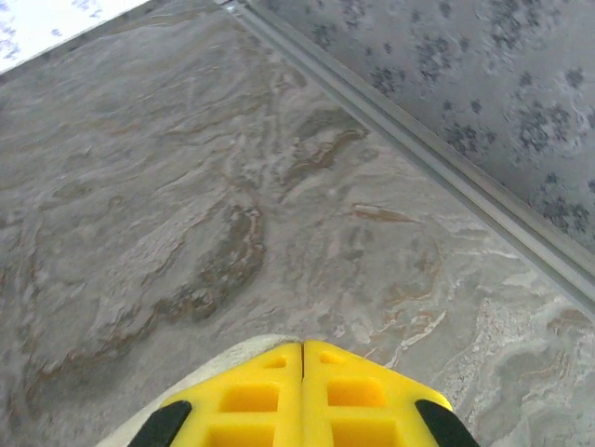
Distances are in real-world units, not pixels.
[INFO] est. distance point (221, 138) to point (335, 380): 32.4cm.
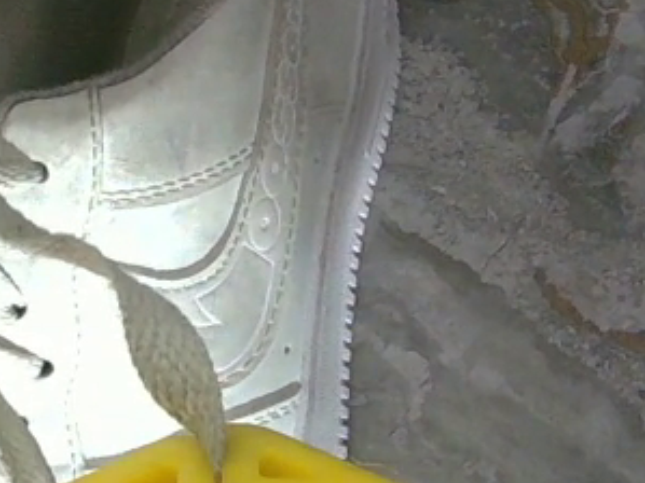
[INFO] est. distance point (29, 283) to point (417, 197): 11.4cm.
